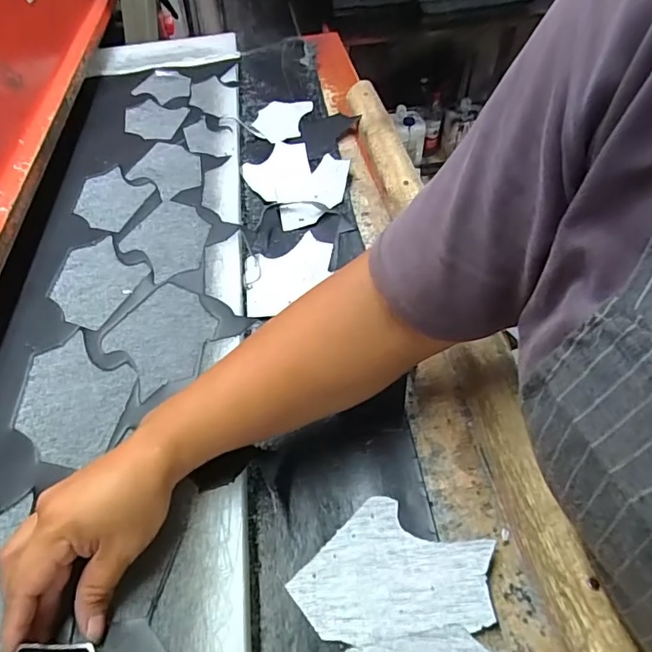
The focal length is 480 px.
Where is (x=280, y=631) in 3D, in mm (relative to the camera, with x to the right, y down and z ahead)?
(-34, 211, 348)

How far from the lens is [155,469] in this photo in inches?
12.69

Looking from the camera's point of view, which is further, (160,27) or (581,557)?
(160,27)

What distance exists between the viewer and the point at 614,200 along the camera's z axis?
20.6 cm

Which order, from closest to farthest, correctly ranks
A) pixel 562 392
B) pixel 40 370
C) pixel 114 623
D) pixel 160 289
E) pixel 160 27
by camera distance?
1. pixel 562 392
2. pixel 114 623
3. pixel 40 370
4. pixel 160 289
5. pixel 160 27

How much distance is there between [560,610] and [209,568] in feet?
0.742

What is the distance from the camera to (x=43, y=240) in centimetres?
54.5

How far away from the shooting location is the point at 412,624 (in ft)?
1.109

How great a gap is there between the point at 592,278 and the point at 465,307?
9.2 cm

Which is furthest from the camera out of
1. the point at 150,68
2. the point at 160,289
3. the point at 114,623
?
the point at 150,68

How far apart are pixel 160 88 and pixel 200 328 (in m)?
0.553

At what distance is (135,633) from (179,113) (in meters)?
0.698

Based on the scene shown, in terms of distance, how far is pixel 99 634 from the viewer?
0.302 metres

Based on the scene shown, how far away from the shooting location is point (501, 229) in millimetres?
265

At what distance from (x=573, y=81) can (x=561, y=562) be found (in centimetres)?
28.4

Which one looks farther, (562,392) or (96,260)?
(96,260)

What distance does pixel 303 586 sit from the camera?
0.363 m

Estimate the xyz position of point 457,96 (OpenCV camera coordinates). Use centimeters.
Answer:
(58.4, -103.9, 218.4)

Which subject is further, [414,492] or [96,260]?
[96,260]

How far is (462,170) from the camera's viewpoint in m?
0.274

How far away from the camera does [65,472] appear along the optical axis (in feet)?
1.239

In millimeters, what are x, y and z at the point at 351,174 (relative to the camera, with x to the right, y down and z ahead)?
(32, -211, 661)

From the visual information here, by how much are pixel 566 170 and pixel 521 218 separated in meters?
0.037
